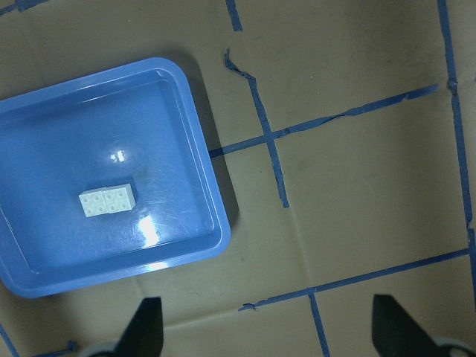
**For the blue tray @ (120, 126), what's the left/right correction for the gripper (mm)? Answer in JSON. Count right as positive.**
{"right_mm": -169}

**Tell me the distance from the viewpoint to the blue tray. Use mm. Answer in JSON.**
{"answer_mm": 452}

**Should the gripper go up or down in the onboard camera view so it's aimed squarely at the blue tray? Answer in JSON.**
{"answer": "up"}

